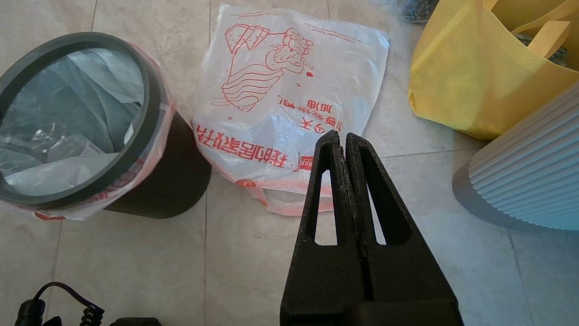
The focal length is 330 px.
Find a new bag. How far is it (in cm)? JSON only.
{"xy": [291, 89], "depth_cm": 60.0}
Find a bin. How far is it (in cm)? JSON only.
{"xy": [164, 185], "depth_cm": 54.3}
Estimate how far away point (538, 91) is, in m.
0.398
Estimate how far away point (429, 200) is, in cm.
64.1
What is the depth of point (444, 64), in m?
0.546
